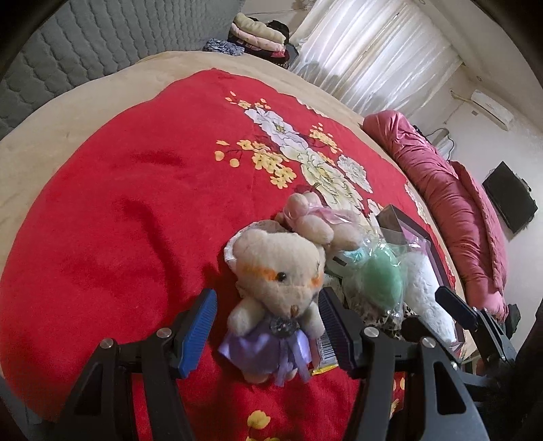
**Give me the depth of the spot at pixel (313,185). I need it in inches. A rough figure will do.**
12

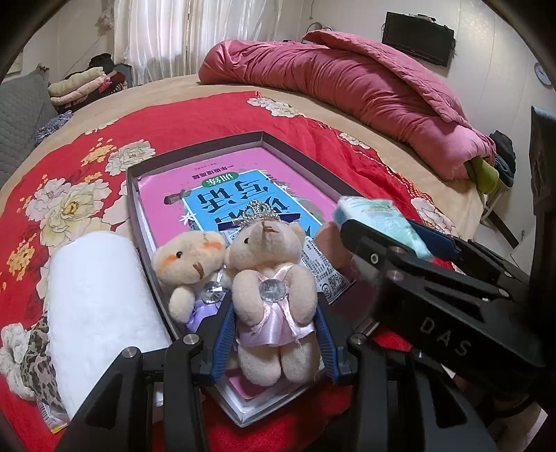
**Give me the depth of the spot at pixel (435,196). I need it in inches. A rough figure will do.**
13

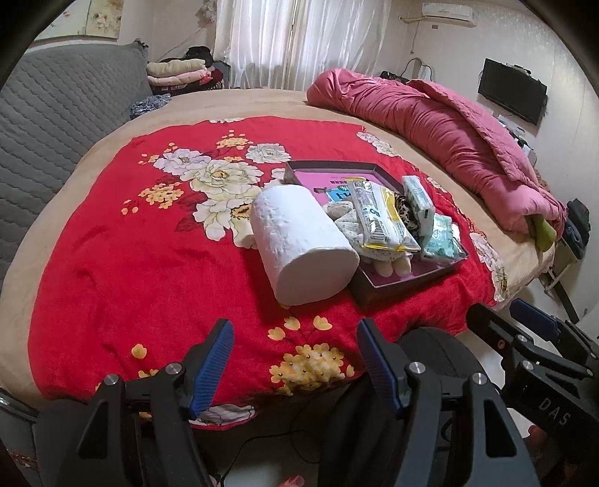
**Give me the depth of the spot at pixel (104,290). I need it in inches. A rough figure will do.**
8

